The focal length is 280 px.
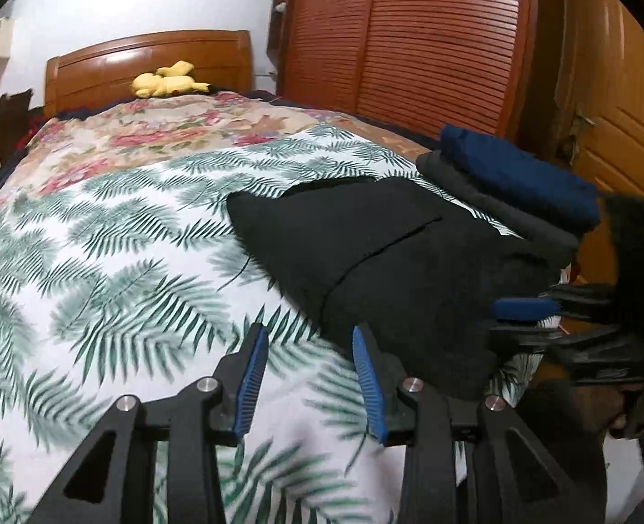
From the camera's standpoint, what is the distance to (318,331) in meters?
0.230

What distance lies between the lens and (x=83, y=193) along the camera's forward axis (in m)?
0.405

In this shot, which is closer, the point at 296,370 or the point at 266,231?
the point at 296,370

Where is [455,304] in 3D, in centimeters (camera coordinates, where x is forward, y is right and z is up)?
(19.7, 10.3, -3.3)

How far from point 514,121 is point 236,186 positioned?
31.51 inches

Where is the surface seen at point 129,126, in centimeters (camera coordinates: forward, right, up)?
(91.6, -85.5, 60.4)

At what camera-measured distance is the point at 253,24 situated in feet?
4.816

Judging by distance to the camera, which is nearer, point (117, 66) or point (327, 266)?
point (327, 266)

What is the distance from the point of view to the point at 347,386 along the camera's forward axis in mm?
191

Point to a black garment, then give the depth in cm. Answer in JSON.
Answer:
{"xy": [406, 266], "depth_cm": 21.7}

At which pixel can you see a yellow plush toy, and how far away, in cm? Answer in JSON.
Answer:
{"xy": [170, 83], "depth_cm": 121.3}

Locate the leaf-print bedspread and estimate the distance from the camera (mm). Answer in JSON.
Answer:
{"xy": [111, 252], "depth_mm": 289}

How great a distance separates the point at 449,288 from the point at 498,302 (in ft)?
0.147

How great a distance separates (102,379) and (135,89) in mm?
1698

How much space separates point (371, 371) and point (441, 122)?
994 mm

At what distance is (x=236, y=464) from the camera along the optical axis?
0.135 meters

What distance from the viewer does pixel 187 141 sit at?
2.335 ft

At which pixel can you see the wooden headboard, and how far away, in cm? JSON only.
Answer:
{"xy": [147, 62], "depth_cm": 115.3}

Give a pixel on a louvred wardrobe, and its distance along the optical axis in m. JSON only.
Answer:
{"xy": [406, 38], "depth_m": 0.776}

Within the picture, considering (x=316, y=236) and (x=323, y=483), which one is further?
(x=316, y=236)

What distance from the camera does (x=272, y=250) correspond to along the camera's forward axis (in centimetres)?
26.0

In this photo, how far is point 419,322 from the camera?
0.609 feet
